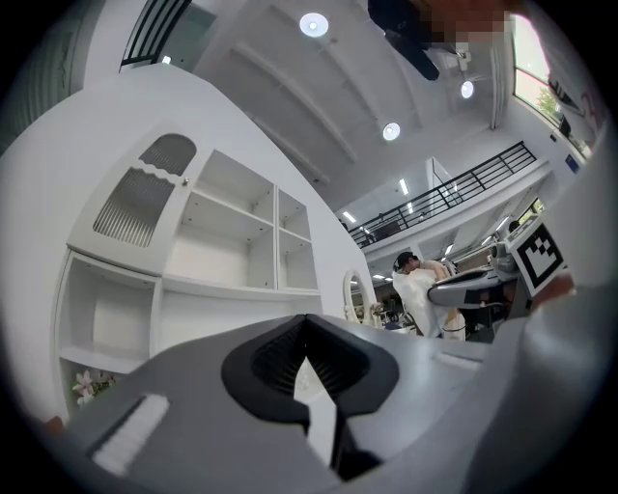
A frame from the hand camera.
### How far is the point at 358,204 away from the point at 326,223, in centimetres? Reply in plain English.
The distance from the point at 358,204 to the point at 326,223 is 445 cm.

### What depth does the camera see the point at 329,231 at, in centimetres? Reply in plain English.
From the viewpoint of this photo, the point at 329,231 is 184 cm away.

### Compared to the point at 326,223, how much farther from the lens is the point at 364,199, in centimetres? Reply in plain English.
Along the depth axis, the point at 364,199 lies beyond the point at 326,223 by 361 cm.

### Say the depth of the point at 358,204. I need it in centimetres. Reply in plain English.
The point at 358,204 sits 564 cm from the camera.

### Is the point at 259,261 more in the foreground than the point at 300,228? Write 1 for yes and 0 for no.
1

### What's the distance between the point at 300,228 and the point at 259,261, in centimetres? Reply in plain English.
The distance of the point at 300,228 from the point at 259,261 is about 41 cm.

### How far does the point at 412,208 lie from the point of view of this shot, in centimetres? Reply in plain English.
The range from the camera to the point at 412,208 is 388 cm.

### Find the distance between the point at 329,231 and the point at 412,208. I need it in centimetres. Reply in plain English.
Measured point to point, the point at 329,231 and the point at 412,208 are 377 cm apart.

